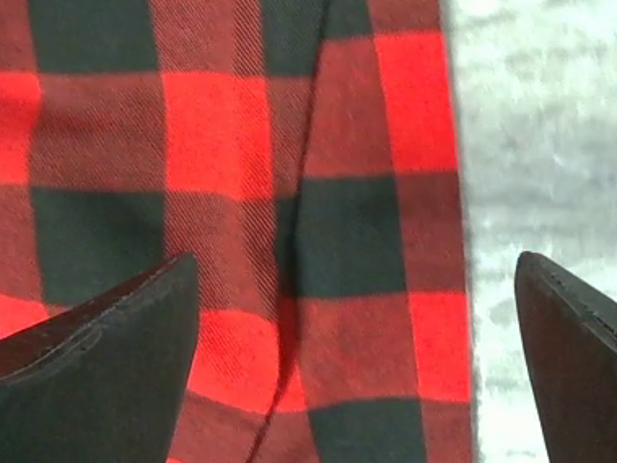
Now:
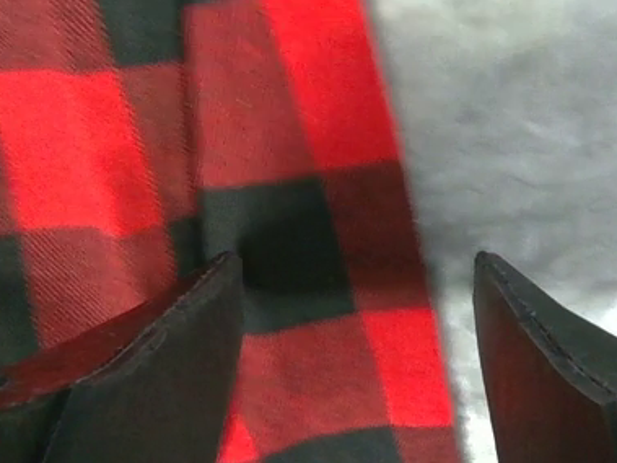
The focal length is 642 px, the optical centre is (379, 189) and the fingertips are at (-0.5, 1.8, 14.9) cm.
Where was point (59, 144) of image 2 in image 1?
[212, 127]
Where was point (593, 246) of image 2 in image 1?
[597, 260]
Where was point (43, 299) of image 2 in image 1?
[174, 243]
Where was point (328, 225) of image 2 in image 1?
[396, 216]
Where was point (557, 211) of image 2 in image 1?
[570, 227]
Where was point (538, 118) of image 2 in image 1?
[562, 152]
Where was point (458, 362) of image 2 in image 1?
[479, 349]
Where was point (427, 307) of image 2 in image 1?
[463, 296]
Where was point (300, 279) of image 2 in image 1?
[366, 257]
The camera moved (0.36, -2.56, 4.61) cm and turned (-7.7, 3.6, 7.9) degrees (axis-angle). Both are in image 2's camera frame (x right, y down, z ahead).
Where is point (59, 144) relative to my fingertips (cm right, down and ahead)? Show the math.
In image 1: (212, 127)
Lens distortion: small
With the camera's turn undone = (212, 127) rotated by (7.7, -3.6, -7.9) degrees = (151, 64)
Shift in x = 151 - 59 = 92 px
Pixels from centre = 151 - 379 = -228 px
Depth = (focal length × move right - pixels from centre × move ahead) / shift = (642 × 0.36 - (-228) × 4.61) / 92 = (231.12 - (-1051.08)) / 92 = 1282.2 / 92 = 13.9 cm
Right of the camera = (x - centre x) × depth / focal length = (59 - 379) × 13.9 / 642 = -6.9 cm
Down from the camera = (y - centre y) × depth / focal length = (144 - 189) × 13.9 / 642 = -1.0 cm
From the fingertips = (right, down, depth) - fingertips = (-6.9, -1.0, 13.9) - (-0.5, 1.8, 14.9) = (-6.4, -2.8, -1.0) cm
Would the fingertips close on that exact spot? no
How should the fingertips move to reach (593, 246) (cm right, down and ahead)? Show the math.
In image 1: (597, 260)
Lens distortion: small
With the camera's turn undone = (597, 260) rotated by (7.7, -3.6, -7.9) degrees = (554, 146)
Shift in y = 146 - 246 = -100 px
Pixels from centre = 146 - 189 = -43 px
Depth = (focal length × move down - pixels from centre × move ahead) / shift = (642 × (-2.56) - (-43) × 4.61) / (-100) = (-1643.52 - (-198.23)) / (-100) = -1445.29 / (-100) = 14.5 cm
Right of the camera = (x - centre x) × depth / focal length = (593 - 379) × 14.5 / 642 = 4.8 cm
Down from the camera = (y - centre y) × depth / focal length = (246 - 189) × 14.5 / 642 = 1.3 cm
From the fingertips = (right, down, depth) - fingertips = (4.8, 1.3, 14.5) - (-0.5, 1.8, 14.9) = (5.3, -0.5, -0.4) cm
Would the fingertips close on that exact spot? no
